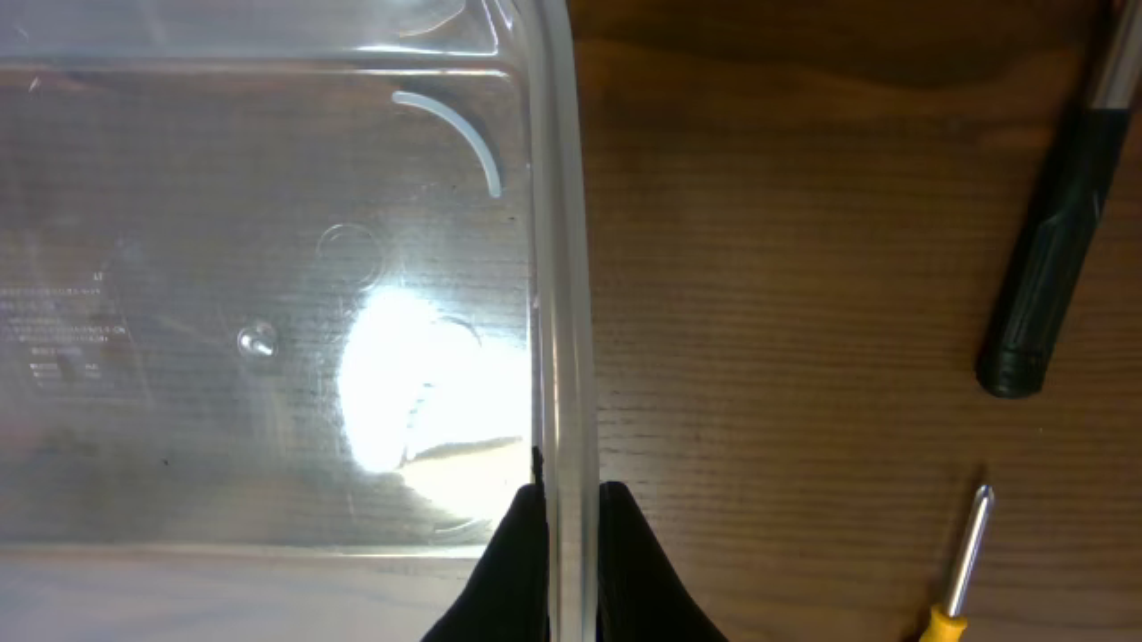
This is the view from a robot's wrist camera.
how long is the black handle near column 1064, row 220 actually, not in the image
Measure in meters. 0.082 meters.
